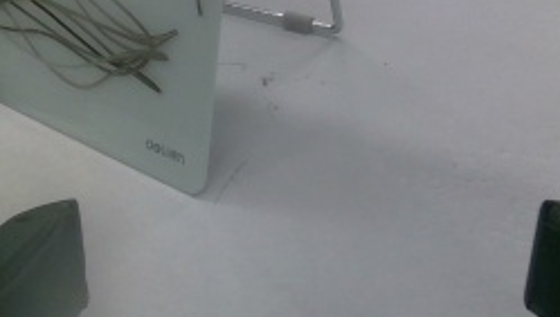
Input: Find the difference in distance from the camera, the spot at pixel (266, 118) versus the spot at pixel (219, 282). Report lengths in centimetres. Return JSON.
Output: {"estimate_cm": 6.9}
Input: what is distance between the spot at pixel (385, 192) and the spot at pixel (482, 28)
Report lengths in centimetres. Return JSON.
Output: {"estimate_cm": 14.4}
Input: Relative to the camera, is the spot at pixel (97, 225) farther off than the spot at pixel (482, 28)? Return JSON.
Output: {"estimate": false}
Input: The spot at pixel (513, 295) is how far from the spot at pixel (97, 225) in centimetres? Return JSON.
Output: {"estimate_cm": 14.7}
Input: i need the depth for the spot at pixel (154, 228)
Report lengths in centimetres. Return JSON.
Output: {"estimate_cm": 18.2}
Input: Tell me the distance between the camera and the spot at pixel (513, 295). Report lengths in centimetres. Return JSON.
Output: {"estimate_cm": 15.1}
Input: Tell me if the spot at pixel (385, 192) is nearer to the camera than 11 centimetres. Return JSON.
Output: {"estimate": false}
